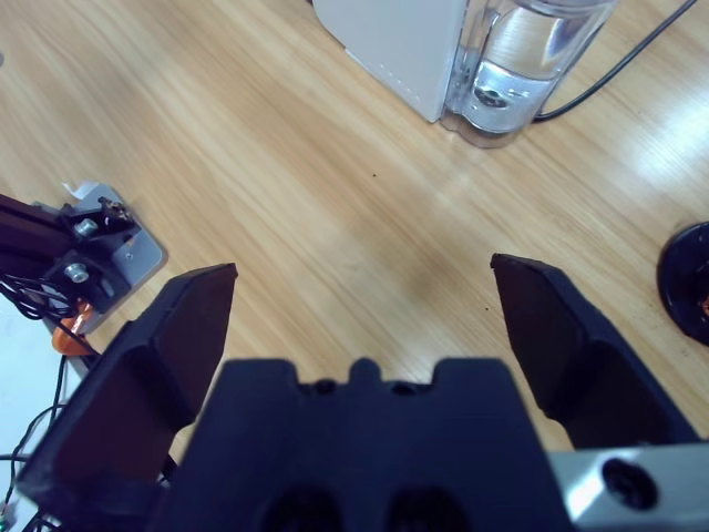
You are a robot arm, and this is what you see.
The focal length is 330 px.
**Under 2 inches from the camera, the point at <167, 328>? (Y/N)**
N

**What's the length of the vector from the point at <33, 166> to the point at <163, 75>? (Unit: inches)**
Estimated: 6.8 inches.

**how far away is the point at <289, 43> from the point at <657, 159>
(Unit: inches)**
I get 15.0 inches.

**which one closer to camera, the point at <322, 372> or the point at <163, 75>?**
That's the point at <322, 372>.

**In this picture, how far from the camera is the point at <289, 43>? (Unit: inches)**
It's roughly 13.7 inches from the lens.

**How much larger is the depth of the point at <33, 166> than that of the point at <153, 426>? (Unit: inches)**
Approximately 10.6 inches.

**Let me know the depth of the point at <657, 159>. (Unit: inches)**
Around 11.7 inches.

